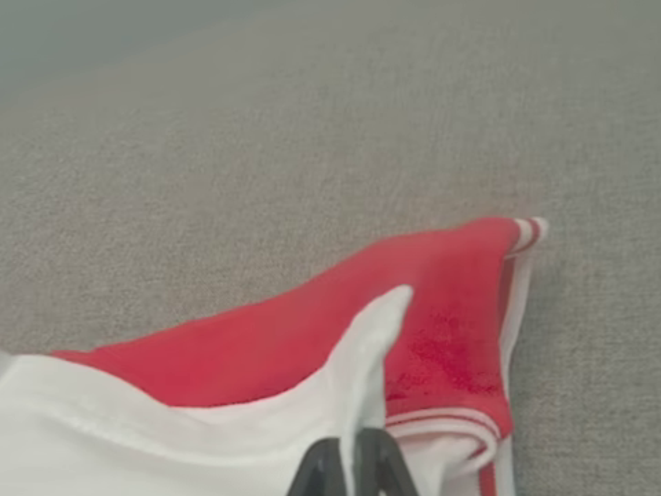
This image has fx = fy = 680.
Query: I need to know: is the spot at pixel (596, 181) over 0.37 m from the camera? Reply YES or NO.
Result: NO.
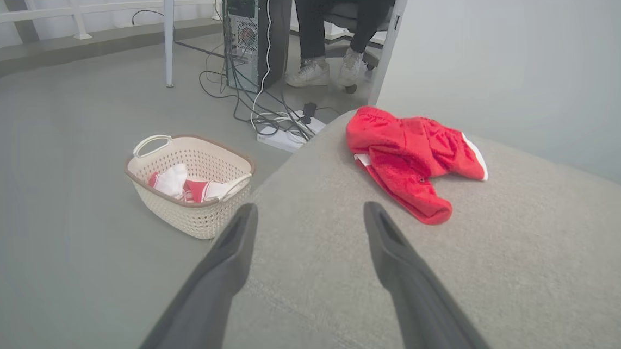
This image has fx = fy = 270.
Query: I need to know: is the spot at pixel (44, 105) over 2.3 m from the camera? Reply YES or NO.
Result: NO.
